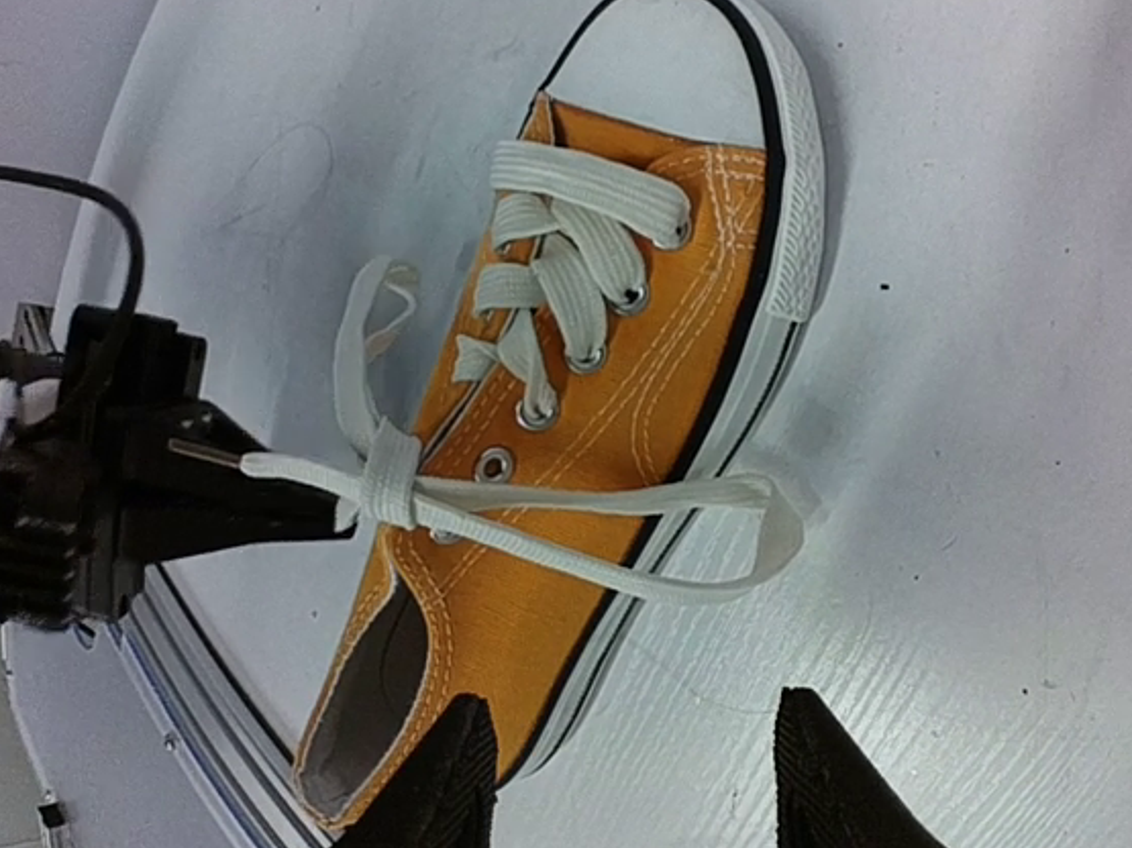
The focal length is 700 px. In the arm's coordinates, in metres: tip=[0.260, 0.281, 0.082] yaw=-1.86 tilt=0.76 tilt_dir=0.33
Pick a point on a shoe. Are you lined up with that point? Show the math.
Shoe: at (639, 298)
Where the gripper would land if it went straight down: (808, 605)
Gap right in the picture ≈ -0.026 m
Gap up in the picture ≈ 0.074 m
Picture right, in the arm's axes = (cos(yaw), sin(yaw)) = (cos(-1.86), sin(-1.86)) = (-0.285, -0.958)
Picture up, in the arm's axes = (-sin(yaw), cos(yaw)) = (0.958, -0.285)
Move = gap right × picture right + gap up × picture up = -0.026 × (-0.285, -0.958) + 0.074 × (0.958, -0.285) = (0.078, 0.004) m
Goal = tip + move = (0.260, 0.281) + (0.078, 0.004) = (0.338, 0.285) m
Distance to move = √(0.078² + 0.004²) = 0.078 m
Lined up (within 0.02 m)? 0.078 ≥ 0.02, so no
